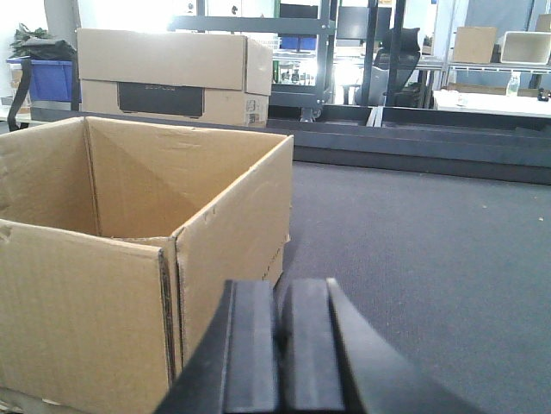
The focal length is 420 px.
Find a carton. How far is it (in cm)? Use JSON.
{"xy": [173, 75], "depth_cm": 106.3}
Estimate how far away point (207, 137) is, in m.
0.559
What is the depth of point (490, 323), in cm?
49.4
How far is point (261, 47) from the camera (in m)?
1.090
